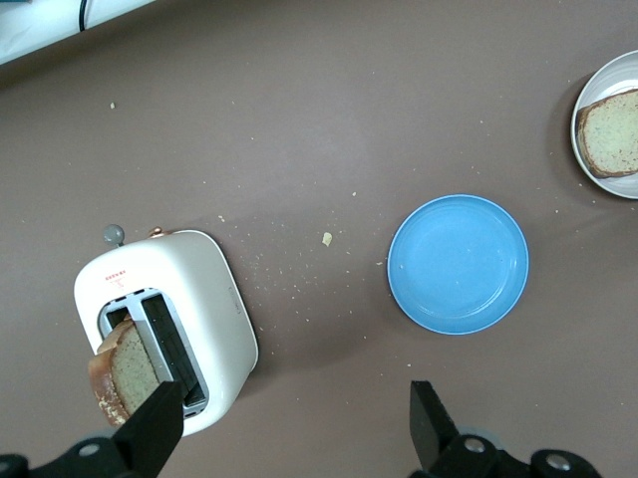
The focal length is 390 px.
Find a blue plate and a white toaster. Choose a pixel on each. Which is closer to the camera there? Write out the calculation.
Blue plate: pixel (459, 263), depth ≈ 55.6 cm
White toaster: pixel (199, 298), depth ≈ 42.3 cm
Depths: 42.3 < 55.6
Closer to the camera: white toaster
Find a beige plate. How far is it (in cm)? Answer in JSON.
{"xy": [602, 88], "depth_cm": 52.6}
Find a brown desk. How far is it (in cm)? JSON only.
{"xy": [300, 110], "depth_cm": 54.5}
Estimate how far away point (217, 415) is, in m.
0.421
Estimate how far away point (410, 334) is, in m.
0.573
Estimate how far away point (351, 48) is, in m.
0.536
